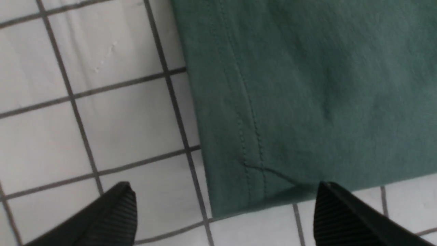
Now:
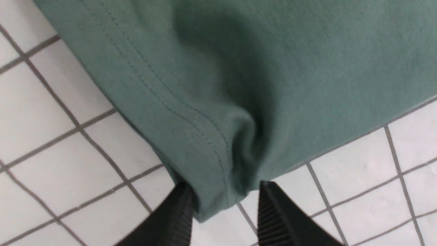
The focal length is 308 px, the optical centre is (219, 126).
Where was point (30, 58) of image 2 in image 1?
[99, 177]
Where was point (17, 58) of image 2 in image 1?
[88, 175]
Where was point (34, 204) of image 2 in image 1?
out of view
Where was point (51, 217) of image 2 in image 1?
out of view
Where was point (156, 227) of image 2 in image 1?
on the gripper
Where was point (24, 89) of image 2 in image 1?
[82, 202]
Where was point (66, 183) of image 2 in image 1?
out of view
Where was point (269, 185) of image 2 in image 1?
on the gripper
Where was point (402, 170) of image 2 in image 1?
out of view
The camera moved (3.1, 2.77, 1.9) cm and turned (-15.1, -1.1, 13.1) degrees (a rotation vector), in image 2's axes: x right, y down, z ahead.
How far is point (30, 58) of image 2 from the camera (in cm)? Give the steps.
In image 1: (99, 177)
Lens distortion: small
Corrected for the turn = (99, 177) rotated by (15.1, 1.1, -13.1) degrees = (113, 120)
Shift in x = 113 − 30 = 83 px
Pixels from centre = 113 − 219 = -106 px
Depth = (focal length × move right − pixels from centre × move ahead) ÷ shift = (308 × 3.1 − (-106) × 1.9) ÷ 83 = (954.8 − (-201.4)) ÷ 83 = 1156.2 ÷ 83 = 13.9 cm
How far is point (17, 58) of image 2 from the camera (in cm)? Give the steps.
In image 1: (88, 175)
Lens distortion: small
Corrected for the turn = (88, 175) rotated by (15.1, 1.1, -13.1) degrees = (102, 121)
Shift in x = 102 − 17 = 85 px
Pixels from centre = 102 − 219 = -117 px
Depth = (focal length × move right − pixels from centre × move ahead) ÷ shift = (308 × 3.1 − (-117) × 1.9) ÷ 85 = (954.8 − (-222.3)) ÷ 85 = 1177.1 ÷ 85 = 13.8 cm
